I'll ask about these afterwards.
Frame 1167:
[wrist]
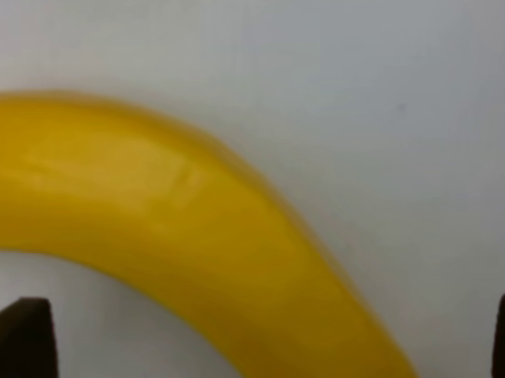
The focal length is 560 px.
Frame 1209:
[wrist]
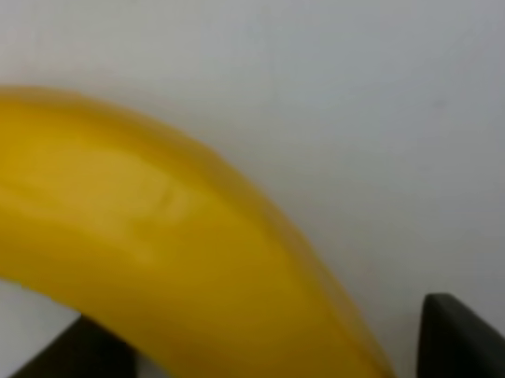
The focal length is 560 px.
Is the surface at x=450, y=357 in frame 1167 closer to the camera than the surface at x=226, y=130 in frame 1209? nope
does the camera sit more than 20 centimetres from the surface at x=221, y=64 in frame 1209 nope
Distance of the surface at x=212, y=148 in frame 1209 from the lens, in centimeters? 12.4 centimetres
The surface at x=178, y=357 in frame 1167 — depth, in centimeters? 15.1 centimetres
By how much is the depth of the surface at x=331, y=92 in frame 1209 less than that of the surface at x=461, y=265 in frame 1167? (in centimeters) 3.1 centimetres
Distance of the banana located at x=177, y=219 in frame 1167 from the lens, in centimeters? 11.7 centimetres
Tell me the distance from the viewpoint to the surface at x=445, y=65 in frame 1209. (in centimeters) 12.6 centimetres
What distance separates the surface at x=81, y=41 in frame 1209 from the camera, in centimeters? 11.8 centimetres
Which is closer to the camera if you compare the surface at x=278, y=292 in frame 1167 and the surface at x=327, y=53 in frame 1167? the surface at x=278, y=292 in frame 1167
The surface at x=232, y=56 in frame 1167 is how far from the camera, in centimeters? 14.0 centimetres
